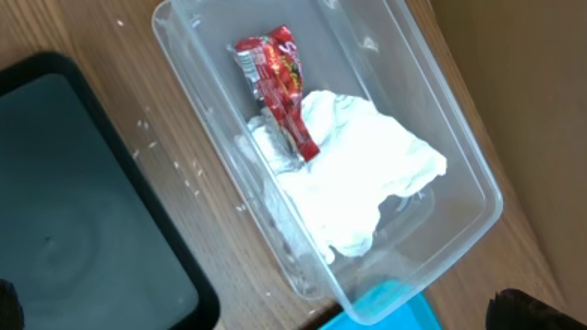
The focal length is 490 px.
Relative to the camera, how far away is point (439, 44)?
584mm

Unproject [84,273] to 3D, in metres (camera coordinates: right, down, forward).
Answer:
(-0.179, 0.093, 0.411)

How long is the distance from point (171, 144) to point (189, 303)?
0.146 m

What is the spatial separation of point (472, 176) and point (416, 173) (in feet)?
0.165

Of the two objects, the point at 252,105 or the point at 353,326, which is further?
the point at 353,326

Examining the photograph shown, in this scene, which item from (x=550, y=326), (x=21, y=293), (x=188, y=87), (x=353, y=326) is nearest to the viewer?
(x=550, y=326)

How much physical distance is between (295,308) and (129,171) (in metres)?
0.209

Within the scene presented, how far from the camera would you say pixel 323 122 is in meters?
0.471

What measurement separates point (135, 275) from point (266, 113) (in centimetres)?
18.6

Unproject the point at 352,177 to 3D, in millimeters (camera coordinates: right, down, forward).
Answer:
(55, 12, 475)

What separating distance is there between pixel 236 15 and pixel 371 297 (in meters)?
0.304

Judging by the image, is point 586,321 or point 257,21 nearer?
point 257,21

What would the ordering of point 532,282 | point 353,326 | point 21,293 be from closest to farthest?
1. point 21,293
2. point 353,326
3. point 532,282

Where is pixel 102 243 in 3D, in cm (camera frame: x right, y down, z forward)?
(-16.6, 6.8, 41.7)

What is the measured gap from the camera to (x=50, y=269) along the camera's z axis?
1.311ft

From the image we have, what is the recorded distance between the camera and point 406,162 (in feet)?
1.587

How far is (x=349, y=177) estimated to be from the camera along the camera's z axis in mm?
473

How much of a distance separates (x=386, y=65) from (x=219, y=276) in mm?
265

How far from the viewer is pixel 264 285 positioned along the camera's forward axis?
1.573 ft

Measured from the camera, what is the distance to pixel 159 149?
44.2 centimetres

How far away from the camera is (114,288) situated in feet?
1.379

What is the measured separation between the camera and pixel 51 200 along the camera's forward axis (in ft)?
1.316
